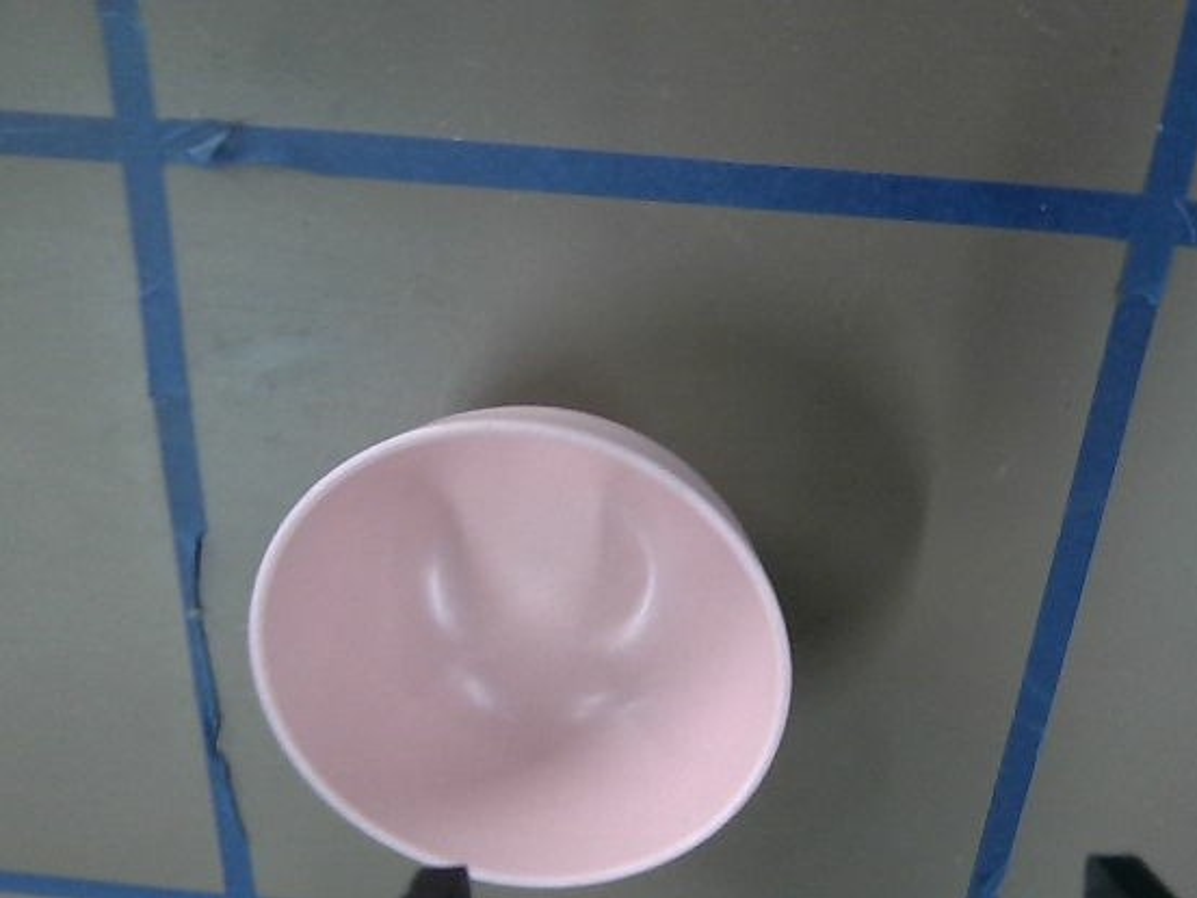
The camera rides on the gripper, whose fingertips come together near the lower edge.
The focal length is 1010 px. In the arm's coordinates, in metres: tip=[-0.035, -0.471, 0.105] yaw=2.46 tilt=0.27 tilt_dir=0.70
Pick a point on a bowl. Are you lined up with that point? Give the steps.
Bowl: pixel (522, 643)
Where the gripper would land: (767, 682)
Error right in the picture: about -0.068 m
Error up in the picture: about -0.019 m (measured parallel to the ground, though from here the point appears above the landing spot)
Picture right, in the arm's axes = (cos(yaw), sin(yaw)) = (cos(2.46), sin(2.46)) = (-0.777, 0.630)
Picture up, in the arm's axes = (-sin(yaw), cos(yaw)) = (-0.630, -0.777)
Move = error right * picture right + error up * picture up = -0.068 * (-0.777, 0.630) + (-0.019) * (-0.630, -0.777) = (0.065, -0.028) m
Goal = tip + move = (-0.035, -0.471) + (0.065, -0.028) = (0.030, -0.499) m
Length of the move = sqrt(0.065^2 + (-0.028)^2) = 0.071 m
Lined up (within 0.02 m)? 0.071 >= 0.02, so no
